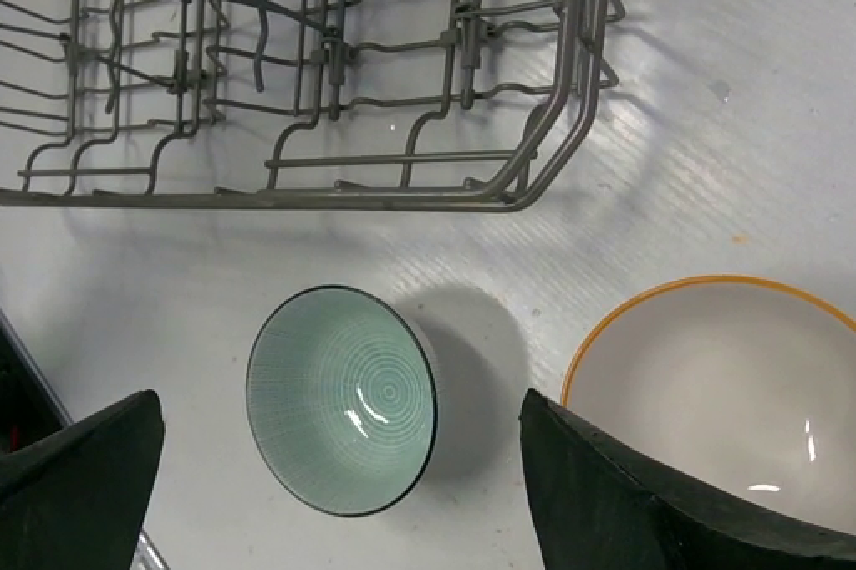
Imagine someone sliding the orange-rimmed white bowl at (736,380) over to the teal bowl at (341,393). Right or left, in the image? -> left
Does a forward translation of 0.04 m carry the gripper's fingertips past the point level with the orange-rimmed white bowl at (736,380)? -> No.
